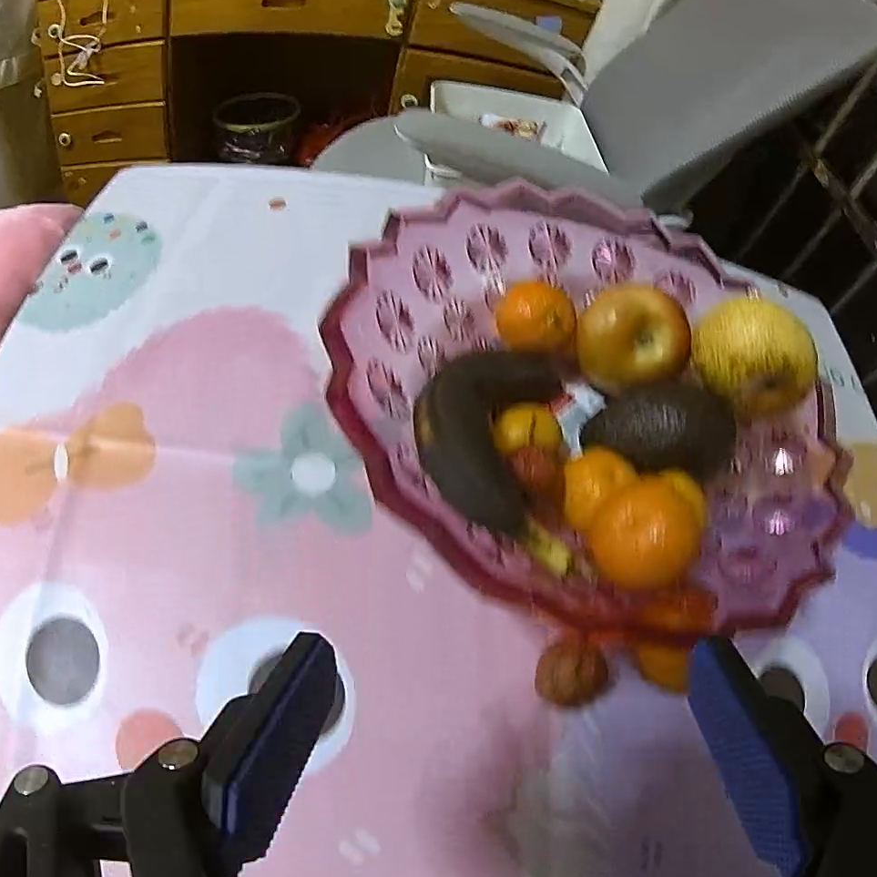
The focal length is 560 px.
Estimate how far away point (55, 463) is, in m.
0.215
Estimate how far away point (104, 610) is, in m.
0.197
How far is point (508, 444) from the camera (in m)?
0.254
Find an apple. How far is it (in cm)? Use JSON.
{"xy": [632, 338], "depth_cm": 27.9}
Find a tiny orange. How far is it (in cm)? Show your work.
Position in the image: (535, 317)
Edge pixels: (494, 317), (576, 317)
Span in the image = 576 - 494 = 82 px
Physical span ~ 4.3 cm
Depth = focal length * physical span / span in the image = 560 * 4.3 / 82 = 29.4 cm
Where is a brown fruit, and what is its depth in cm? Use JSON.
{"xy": [571, 675], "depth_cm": 21.9}
